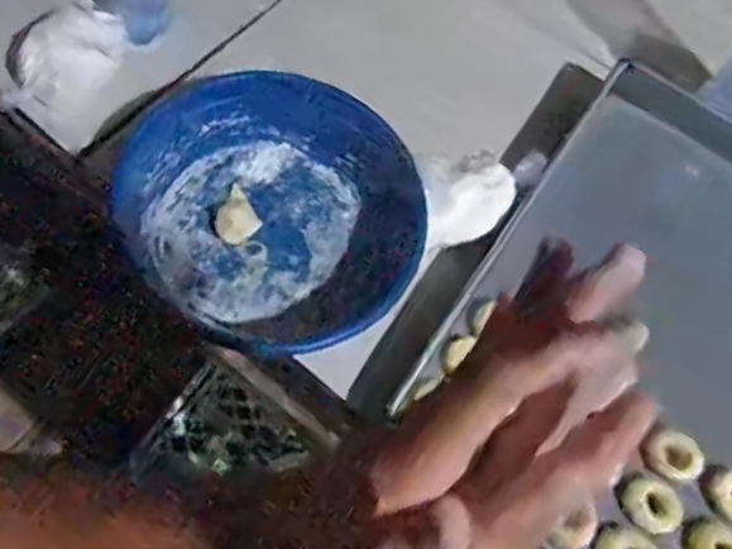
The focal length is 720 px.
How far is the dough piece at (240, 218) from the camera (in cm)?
65.9
